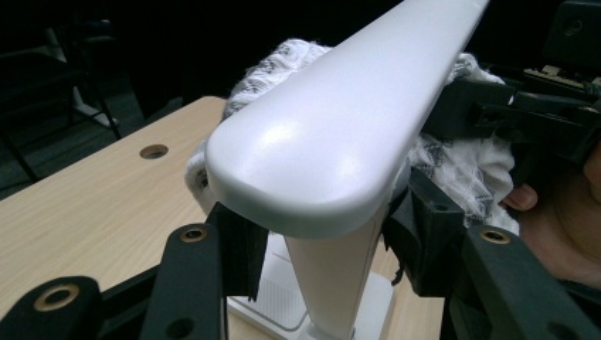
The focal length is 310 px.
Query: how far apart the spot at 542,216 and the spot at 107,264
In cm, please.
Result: 43.4 cm.
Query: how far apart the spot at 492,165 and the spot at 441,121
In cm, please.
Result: 3.7 cm.
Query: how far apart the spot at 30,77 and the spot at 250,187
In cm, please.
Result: 168.6 cm.
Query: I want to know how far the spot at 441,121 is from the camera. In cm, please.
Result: 12.4 cm.
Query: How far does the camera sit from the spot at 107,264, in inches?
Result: 14.6 in.
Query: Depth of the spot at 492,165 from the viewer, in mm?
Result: 138 mm.
